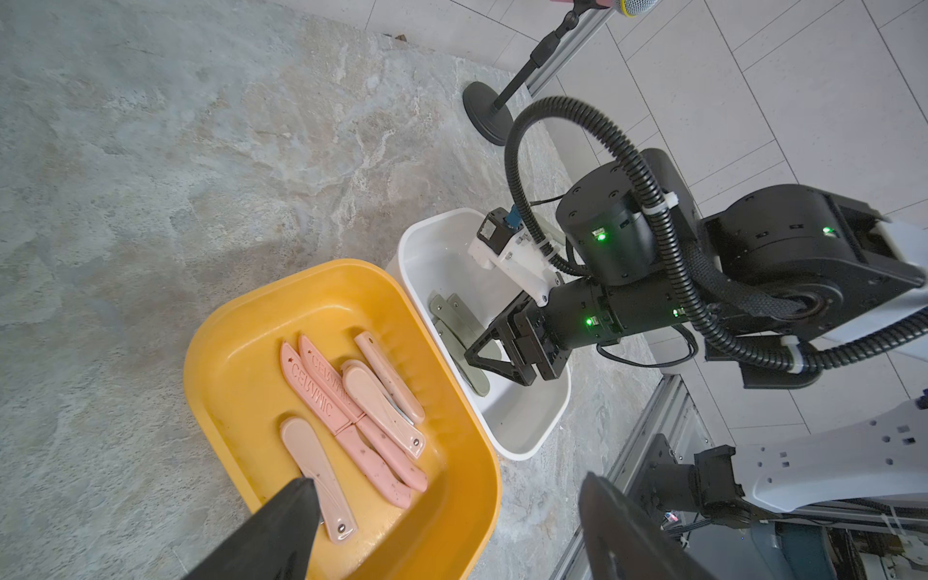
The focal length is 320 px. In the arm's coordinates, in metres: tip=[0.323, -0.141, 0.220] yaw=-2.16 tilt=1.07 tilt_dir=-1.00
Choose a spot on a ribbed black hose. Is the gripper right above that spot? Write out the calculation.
Ribbed black hose: pixel (645, 194)
Spot straight below the gripper: (295, 478)
Offset right in the image ≈ 0.095 m
Offset up in the image ≈ 0.125 m
Image right, in the arm's axes = (cos(yaw), sin(yaw)) = (cos(-2.16), sin(-2.16)) = (-0.556, -0.831)
Image up, in the arm's axes = (-sin(yaw), cos(yaw)) = (0.831, -0.556)
Move = offset right × image right + offset up × image up = 0.095 × (-0.556, -0.831) + 0.125 × (0.831, -0.556) = (0.051, -0.148) m
New position = tip + move = (0.323, -0.141) + (0.051, -0.148) = (0.374, -0.289) m
Distance to move = √(0.051² + (-0.148)²) = 0.157 m
Lined up (within 0.02 m)? 0.157 ≥ 0.02, so no
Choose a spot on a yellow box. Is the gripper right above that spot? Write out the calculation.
Yellow box: pixel (343, 297)
Spot straight below the gripper: (295, 478)
Offset right in the image ≈ 0.010 m
Offset up in the image ≈ 0.139 m
Image right, in the arm's axes = (cos(yaw), sin(yaw)) = (cos(-2.16), sin(-2.16)) = (-0.556, -0.831)
Image up, in the arm's axes = (-sin(yaw), cos(yaw)) = (0.831, -0.556)
Move = offset right × image right + offset up × image up = 0.010 × (-0.556, -0.831) + 0.139 × (0.831, -0.556) = (0.110, -0.086) m
New position = tip + move = (0.323, -0.141) + (0.110, -0.086) = (0.433, -0.227) m
Distance to move = √(0.110² + (-0.086)²) = 0.140 m
Lined up (within 0.02 m)? 0.140 ≥ 0.02, so no
